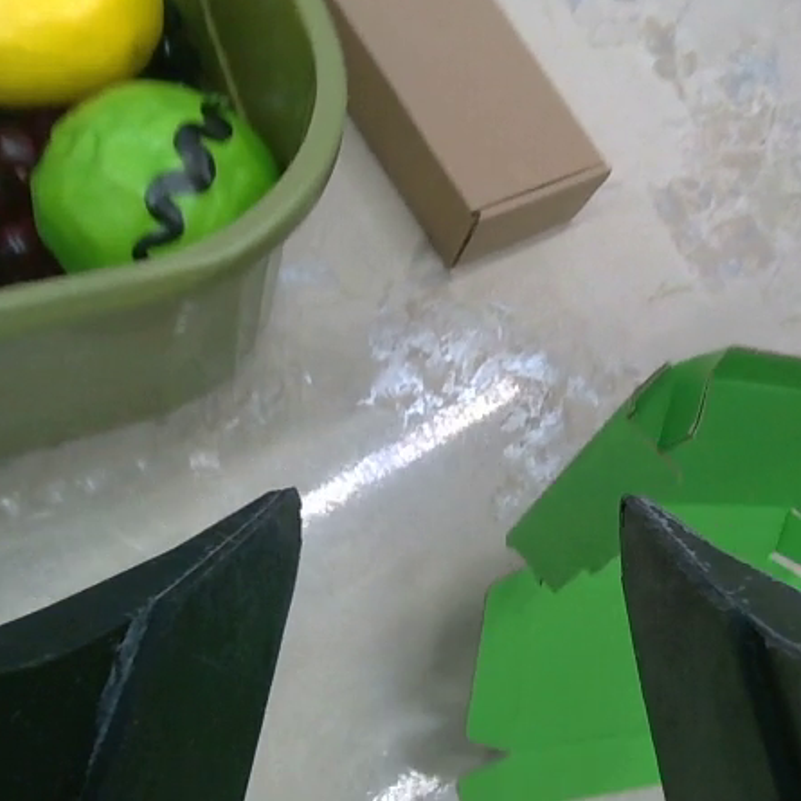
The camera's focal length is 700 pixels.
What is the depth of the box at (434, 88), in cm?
39.2
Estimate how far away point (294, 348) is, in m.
0.348
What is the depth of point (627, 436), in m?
0.191
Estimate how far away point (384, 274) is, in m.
0.377
